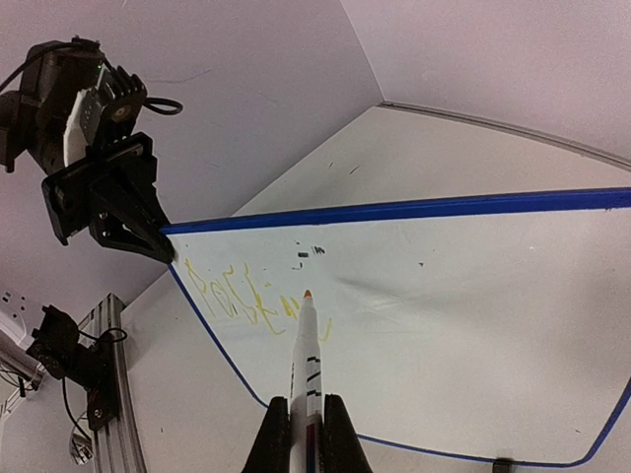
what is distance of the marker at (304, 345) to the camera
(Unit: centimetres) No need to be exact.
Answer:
13
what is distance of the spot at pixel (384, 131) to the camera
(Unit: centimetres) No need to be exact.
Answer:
62
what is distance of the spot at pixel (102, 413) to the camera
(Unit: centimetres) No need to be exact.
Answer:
41
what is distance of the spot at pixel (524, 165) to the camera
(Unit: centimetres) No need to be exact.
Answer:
40
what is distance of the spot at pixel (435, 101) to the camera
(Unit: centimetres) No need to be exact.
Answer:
61
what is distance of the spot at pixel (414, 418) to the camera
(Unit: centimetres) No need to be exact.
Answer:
20
